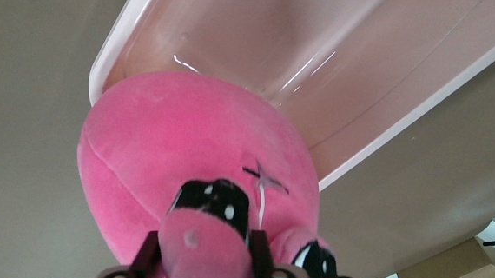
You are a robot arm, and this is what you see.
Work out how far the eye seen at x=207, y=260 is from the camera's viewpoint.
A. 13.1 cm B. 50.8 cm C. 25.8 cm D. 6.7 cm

A

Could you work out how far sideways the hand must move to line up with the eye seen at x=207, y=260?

Right: 0.2 cm

